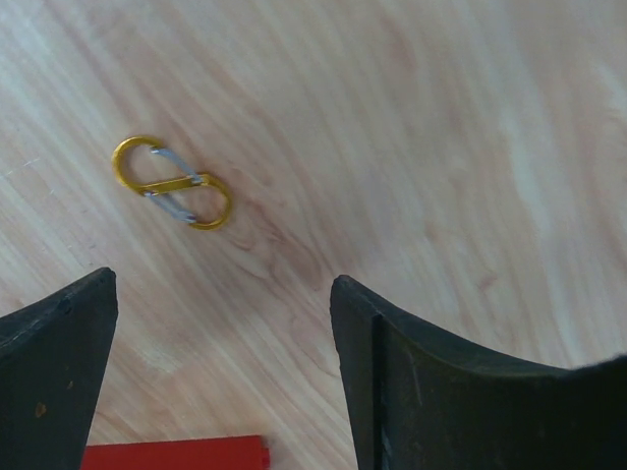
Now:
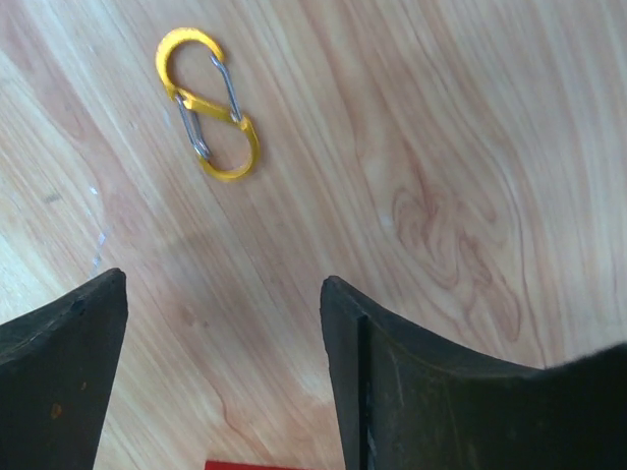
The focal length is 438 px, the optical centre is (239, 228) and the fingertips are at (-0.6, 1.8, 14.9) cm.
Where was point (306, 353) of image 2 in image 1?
[140, 328]
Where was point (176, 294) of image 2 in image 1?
[9, 290]
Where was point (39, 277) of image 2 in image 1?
out of view
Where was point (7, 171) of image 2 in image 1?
out of view
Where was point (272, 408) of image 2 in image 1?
[124, 386]
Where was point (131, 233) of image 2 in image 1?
out of view
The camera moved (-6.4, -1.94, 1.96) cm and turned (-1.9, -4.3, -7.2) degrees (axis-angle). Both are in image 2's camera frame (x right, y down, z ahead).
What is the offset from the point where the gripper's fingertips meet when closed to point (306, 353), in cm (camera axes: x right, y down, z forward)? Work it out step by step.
In image 1: (140, 328)
Lens distortion: small
With the camera's turn undone = (140, 328) rotated by (1.9, 4.3, 7.2) degrees = (164, 301)
Shift in x = 164 - 306 = -142 px
Pixels from centre = 164 - 239 = -75 px
Depth = (focal length * move right - pixels from centre * move ahead) / shift = (438 * (-6.4) - (-75) * 1.96) / (-142) = (-2803.2 - (-147)) / (-142) = -2656.2 / (-142) = 18.7 cm
Right of the camera = (x - centre x) * depth / focal length = (306 - 239) * 18.7 / 438 = 2.9 cm
Down from the camera = (y - centre y) * depth / focal length = (353 - 228) * 18.7 / 438 = 5.3 cm
From the fingertips = (right, down, depth) - fingertips = (2.9, 5.3, 18.7) - (-0.6, 1.8, 14.9) = (3.5, 3.5, 3.8) cm
Between the fingers? no
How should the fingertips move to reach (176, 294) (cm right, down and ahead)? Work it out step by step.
In image 1: (9, 290)
Lens distortion: small
With the camera's turn undone = (9, 290) rotated by (1.9, 4.3, 7.2) degrees = (45, 247)
Shift in x = 45 - 176 = -131 px
Pixels from centre = 45 - 239 = -194 px
Depth = (focal length * move right - pixels from centre * move ahead) / shift = (438 * (-6.4) - (-194) * 1.96) / (-131) = (-2803.2 - (-380.24)) / (-131) = -2422.96 / (-131) = 18.5 cm
Right of the camera = (x - centre x) * depth / focal length = (176 - 239) * 18.5 / 438 = -2.7 cm
Down from the camera = (y - centre y) * depth / focal length = (294 - 228) * 18.5 / 438 = 2.8 cm
From the fingertips = (right, down, depth) - fingertips = (-2.7, 2.8, 18.5) - (-0.6, 1.8, 14.9) = (-2.1, 1.0, 3.6) cm
Between the fingers? no
